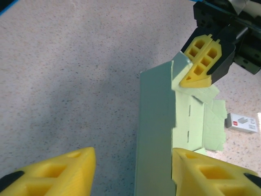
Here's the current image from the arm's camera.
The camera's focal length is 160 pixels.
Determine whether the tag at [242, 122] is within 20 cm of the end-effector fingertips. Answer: No
